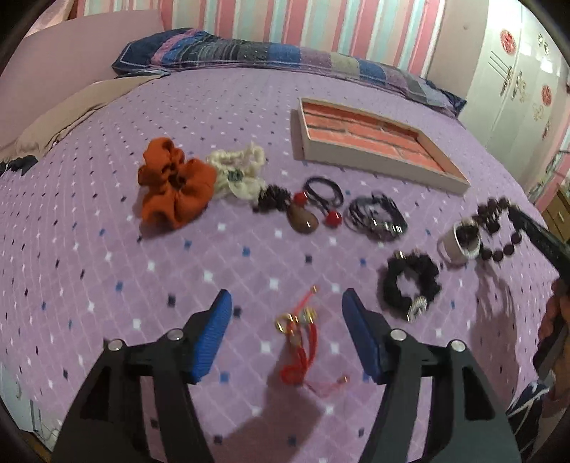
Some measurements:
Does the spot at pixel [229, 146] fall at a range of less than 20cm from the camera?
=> nope
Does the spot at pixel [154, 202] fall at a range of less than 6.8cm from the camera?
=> nope
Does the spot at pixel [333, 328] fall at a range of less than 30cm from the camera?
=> yep
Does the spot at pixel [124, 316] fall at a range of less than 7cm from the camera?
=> nope
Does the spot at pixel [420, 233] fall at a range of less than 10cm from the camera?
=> nope
